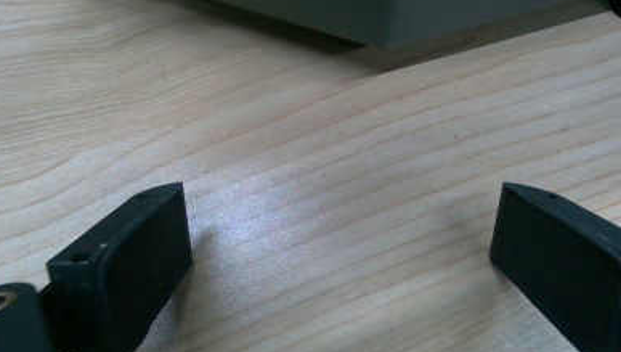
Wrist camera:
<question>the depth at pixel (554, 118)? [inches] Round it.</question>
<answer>about 7 inches</answer>
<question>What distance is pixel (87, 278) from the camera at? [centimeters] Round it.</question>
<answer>about 6 centimeters</answer>
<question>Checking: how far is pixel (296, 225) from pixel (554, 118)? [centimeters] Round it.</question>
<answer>about 14 centimeters</answer>
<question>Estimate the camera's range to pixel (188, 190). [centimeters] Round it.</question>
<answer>about 15 centimeters</answer>
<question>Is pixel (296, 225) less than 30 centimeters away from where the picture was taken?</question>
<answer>yes</answer>
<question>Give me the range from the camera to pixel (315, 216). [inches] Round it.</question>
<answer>about 6 inches</answer>
